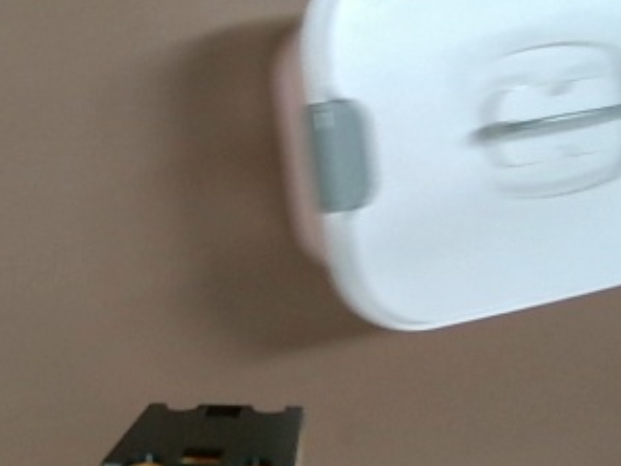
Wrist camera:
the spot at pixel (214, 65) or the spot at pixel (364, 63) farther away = The spot at pixel (214, 65).
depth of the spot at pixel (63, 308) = 587 mm.
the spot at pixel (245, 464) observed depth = 123 mm.
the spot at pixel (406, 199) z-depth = 503 mm.
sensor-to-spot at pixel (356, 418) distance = 678 mm.
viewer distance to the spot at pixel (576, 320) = 745 mm.
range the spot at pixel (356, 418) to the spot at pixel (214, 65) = 310 mm.
